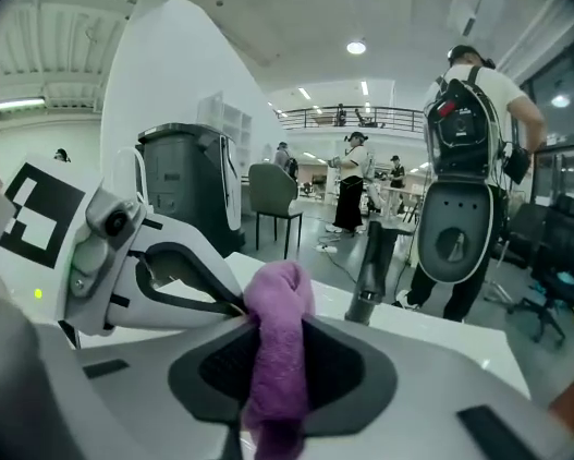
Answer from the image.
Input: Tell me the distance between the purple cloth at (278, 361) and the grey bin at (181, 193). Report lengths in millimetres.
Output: ~1011 millimetres.
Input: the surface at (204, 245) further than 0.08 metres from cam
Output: Yes.
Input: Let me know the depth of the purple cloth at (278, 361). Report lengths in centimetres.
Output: ~8.1 centimetres.
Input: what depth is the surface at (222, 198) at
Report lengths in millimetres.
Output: ~1026 millimetres.
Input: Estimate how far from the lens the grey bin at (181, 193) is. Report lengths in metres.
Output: ~0.837 metres.
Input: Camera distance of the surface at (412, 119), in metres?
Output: ~3.147 metres.
